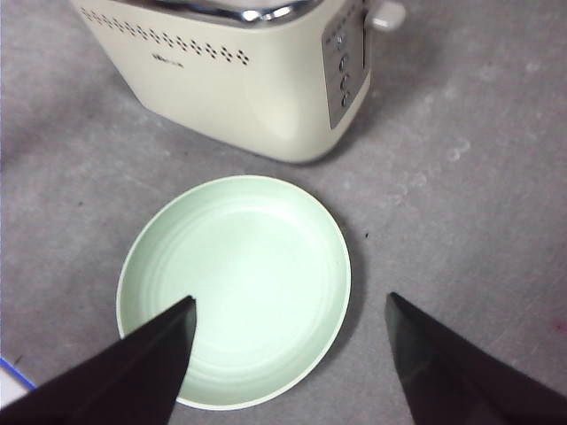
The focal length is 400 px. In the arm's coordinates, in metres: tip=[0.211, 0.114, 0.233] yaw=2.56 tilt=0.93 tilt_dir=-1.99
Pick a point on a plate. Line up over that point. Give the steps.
Plate: pixel (235, 287)
Going straight down, the gripper lands at: (347, 394)
Error right in the image: about -0.091 m
Error up in the image: about 0.086 m
Image right, in the arm's axes = (cos(yaw), sin(yaw)) = (cos(2.56), sin(2.56)) = (-0.836, 0.549)
Image up, in the arm's axes = (-sin(yaw), cos(yaw)) = (-0.549, -0.836)
Move = error right * image right + error up * image up = -0.091 * (-0.836, 0.549) + 0.086 * (-0.549, -0.836) = (0.029, -0.122) m
Goal = tip + move = (0.211, 0.114) + (0.029, -0.122) = (0.240, -0.008) m
Distance to move = sqrt(0.029^2 + (-0.122)^2) = 0.125 m
Lined up to begin with (within 0.02 m)? 0.125 >= 0.02, so no
